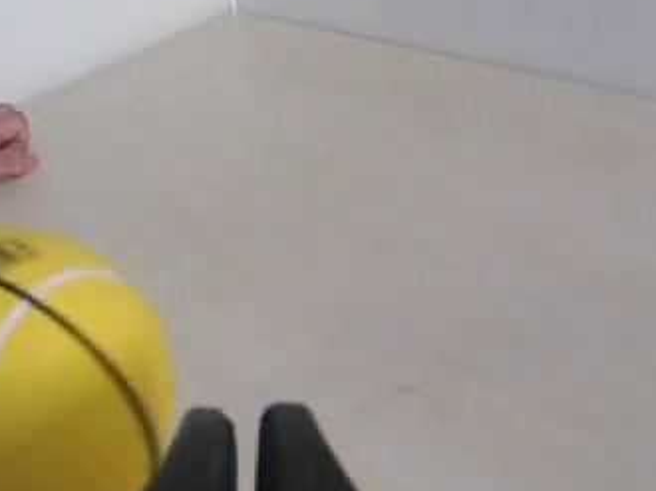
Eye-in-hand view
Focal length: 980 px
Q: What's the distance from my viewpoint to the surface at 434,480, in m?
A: 0.422
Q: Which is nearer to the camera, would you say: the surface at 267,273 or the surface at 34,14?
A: surface at 267,273
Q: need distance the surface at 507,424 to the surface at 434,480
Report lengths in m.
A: 0.045
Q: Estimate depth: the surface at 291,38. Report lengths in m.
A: 0.969
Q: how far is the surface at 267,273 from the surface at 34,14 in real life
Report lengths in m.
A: 0.490
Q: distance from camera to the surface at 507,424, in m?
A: 0.442
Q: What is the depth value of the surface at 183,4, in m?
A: 1.061
